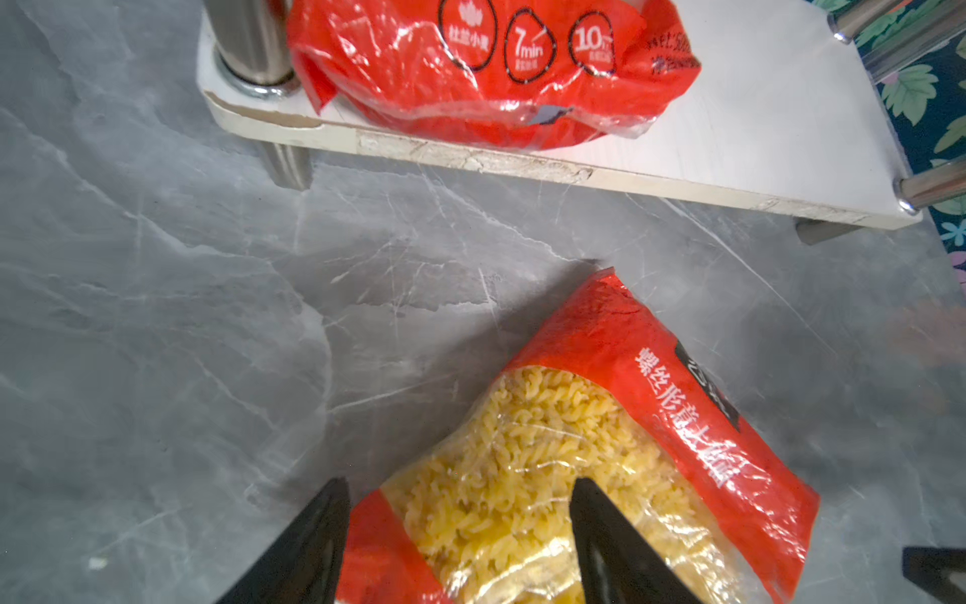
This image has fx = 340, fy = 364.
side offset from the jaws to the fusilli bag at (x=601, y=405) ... Right: 0.067 m.
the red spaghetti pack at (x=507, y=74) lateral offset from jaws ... Right: 0.016 m.
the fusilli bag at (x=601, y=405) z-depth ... 0.160 m.
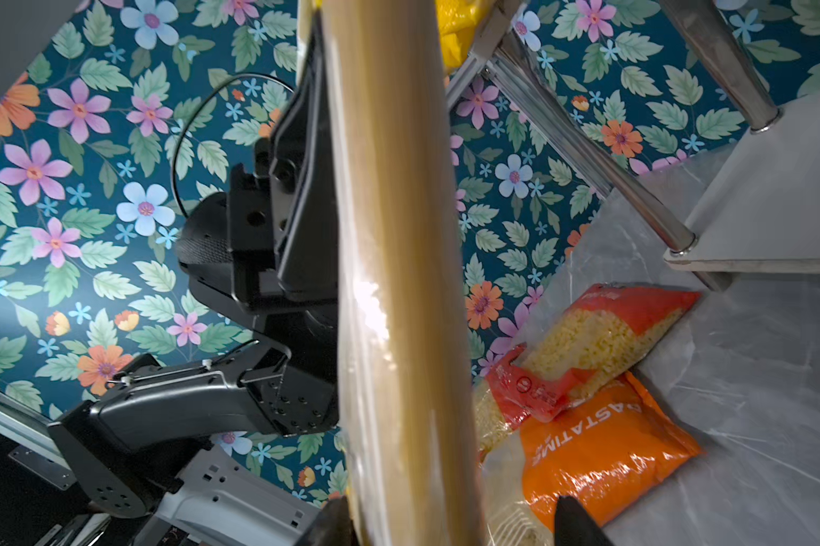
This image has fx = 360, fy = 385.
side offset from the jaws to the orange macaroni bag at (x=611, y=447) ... Right: 0.154 m.
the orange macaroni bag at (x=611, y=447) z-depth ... 0.334 m.
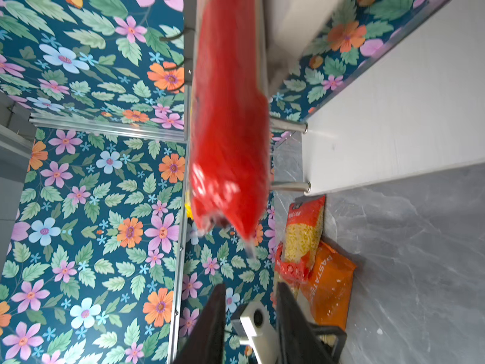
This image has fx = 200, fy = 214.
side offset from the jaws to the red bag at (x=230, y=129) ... Left: 0.005 m.
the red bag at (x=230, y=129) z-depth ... 0.063 m.
